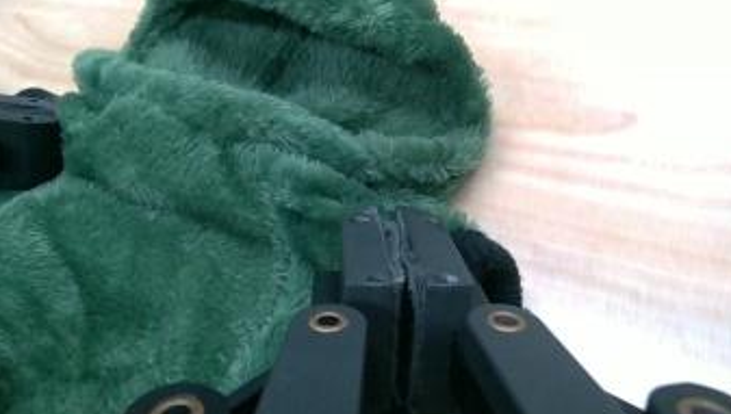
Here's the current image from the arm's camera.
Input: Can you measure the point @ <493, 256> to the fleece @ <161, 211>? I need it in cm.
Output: 7.9 cm.
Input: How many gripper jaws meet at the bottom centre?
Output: Two jaws
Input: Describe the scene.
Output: A fuzzy green fabric item lies bunched up on a pale wood-grain surface. A black gripper with its jaws together reaches in from the bottom, over the edge of the fabric. Another black object, partly cut off, is at the left edge.
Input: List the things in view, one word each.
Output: fabric, gripper, table
